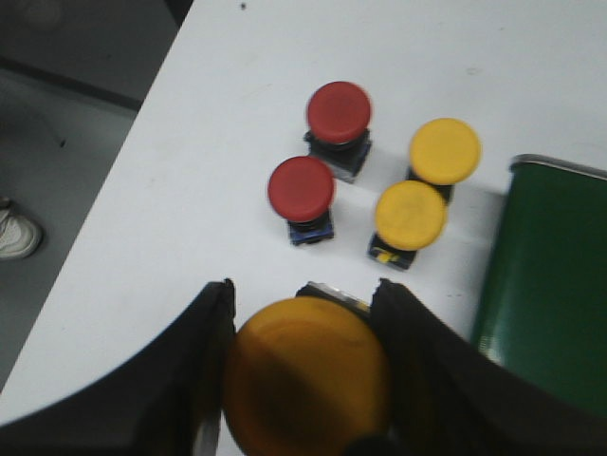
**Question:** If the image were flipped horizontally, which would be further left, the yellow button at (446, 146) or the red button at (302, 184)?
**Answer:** the yellow button

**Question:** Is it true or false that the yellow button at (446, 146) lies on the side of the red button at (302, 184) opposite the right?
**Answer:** false

